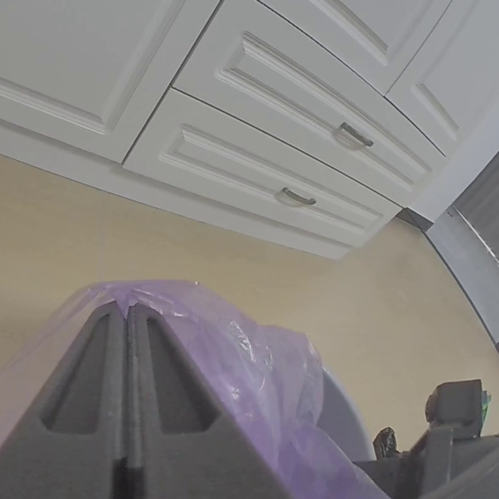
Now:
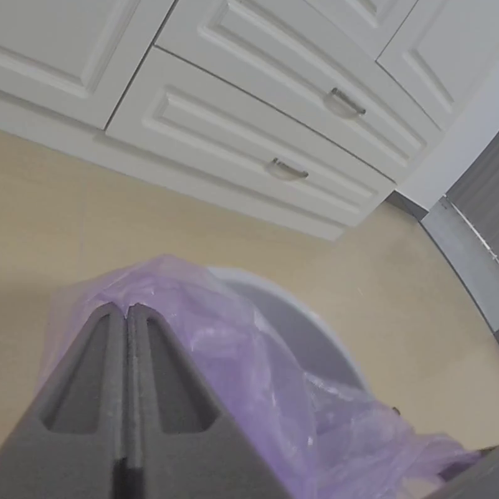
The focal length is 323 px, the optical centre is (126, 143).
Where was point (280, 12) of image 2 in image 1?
[294, 54]
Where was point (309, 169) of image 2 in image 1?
[317, 197]
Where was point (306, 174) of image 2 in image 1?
[314, 201]
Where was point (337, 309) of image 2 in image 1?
[340, 330]
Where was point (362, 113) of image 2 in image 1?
[370, 144]
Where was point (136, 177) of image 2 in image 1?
[150, 205]
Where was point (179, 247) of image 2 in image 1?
[192, 275]
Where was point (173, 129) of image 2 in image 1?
[188, 163]
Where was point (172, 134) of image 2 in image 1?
[187, 168]
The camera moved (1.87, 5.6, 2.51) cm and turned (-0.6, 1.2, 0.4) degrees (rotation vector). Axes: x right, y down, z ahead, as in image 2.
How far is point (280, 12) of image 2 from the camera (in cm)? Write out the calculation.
In image 1: (294, 54)
Lens distortion: too large to triangulate
Estimated depth ≈ 46.0 cm
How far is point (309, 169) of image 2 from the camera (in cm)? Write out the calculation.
In image 1: (317, 197)
Lens distortion: too large to triangulate
Estimated depth ≈ 66.0 cm
